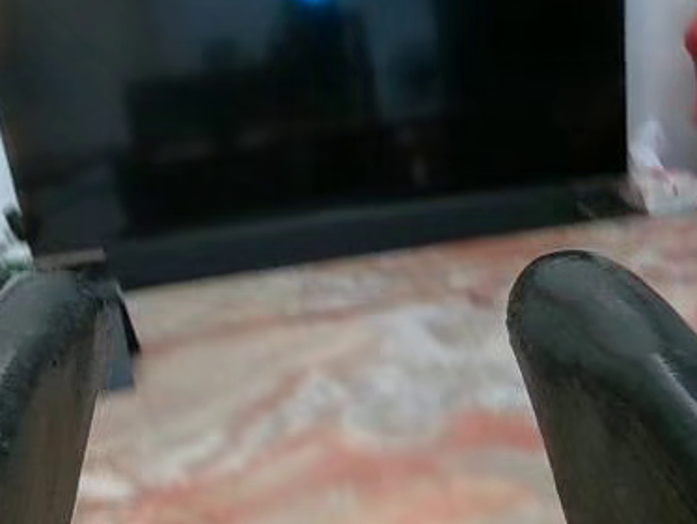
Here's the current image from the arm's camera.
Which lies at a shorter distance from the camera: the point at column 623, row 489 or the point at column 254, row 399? Between the point at column 254, row 399 and the point at column 623, row 489, the nearer to the camera turns out to be the point at column 623, row 489.
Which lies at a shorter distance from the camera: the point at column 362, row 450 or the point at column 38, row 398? Between the point at column 38, row 398 and the point at column 362, row 450, the nearer to the camera turns out to be the point at column 38, row 398.
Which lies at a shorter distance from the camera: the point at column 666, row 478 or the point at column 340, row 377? Between the point at column 340, row 377 and the point at column 666, row 478, the nearer to the camera turns out to be the point at column 666, row 478.
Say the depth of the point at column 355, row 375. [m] The camera's distance to the point at column 355, row 375 comes out to 0.539 metres.
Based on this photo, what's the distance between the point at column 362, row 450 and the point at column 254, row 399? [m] The segment joining the point at column 362, row 450 and the point at column 254, row 399 has a length of 0.108 metres.
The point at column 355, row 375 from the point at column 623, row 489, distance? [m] The distance separating the point at column 355, row 375 and the point at column 623, row 489 is roughly 0.465 metres.
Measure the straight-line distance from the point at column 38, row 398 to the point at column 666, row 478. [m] A string stretched from the point at column 38, row 398 to the point at column 666, row 478 would measure 0.058 metres.
